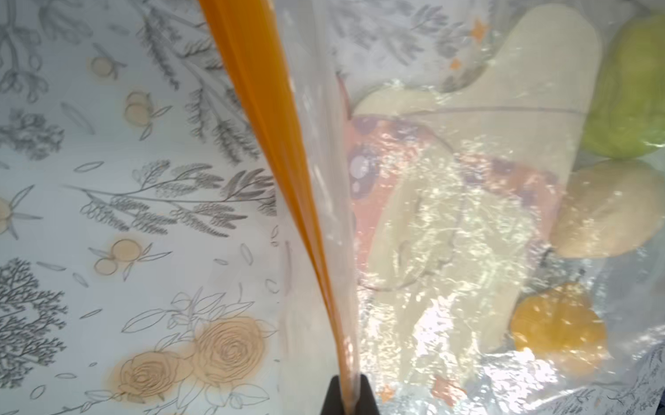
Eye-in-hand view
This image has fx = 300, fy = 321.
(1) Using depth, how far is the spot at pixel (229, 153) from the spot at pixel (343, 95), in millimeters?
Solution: 70 millimeters
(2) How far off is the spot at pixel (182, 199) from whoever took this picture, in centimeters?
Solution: 15.3 centimeters
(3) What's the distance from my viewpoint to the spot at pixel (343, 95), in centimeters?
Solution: 17.3 centimeters
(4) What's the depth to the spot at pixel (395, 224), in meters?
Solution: 0.196 meters
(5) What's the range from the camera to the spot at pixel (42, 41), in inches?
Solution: 4.9 inches
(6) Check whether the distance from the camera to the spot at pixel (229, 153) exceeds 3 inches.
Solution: yes
